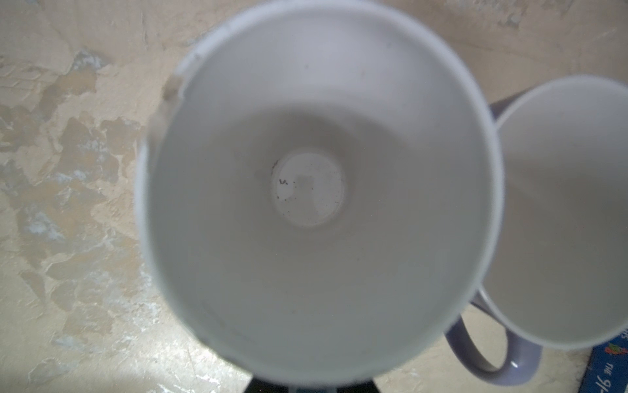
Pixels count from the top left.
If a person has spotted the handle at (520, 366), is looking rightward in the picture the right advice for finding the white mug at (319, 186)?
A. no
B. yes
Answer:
A
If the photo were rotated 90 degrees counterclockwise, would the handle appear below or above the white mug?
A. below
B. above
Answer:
B
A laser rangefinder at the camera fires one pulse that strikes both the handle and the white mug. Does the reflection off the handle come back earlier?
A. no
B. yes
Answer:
B
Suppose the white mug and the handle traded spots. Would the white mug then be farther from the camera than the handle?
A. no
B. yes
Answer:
A
